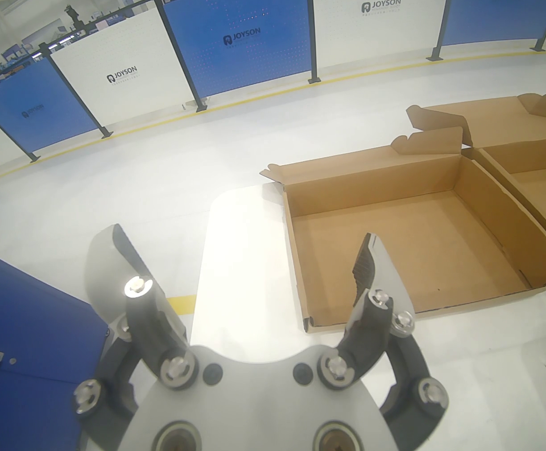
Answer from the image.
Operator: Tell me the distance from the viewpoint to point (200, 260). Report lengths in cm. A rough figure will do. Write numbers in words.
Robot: One hundred twenty-eight centimetres.
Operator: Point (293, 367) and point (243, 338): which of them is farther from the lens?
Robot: Point (243, 338).
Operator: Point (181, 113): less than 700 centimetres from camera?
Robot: Yep.
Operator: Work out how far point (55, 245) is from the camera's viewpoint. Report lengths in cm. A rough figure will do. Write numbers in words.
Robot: One hundred fifty-seven centimetres.
